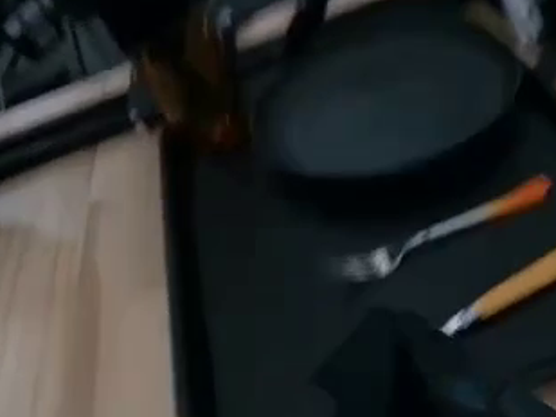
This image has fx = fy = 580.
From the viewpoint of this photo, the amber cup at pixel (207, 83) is 0.59 metres away.
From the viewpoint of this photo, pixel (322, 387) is 0.07 metres away.
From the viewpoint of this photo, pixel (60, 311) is 0.53 metres away.
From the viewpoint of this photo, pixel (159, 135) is 0.65 metres away.
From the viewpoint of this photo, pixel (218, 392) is 0.39 metres away.
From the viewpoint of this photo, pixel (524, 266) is 0.37 metres away.
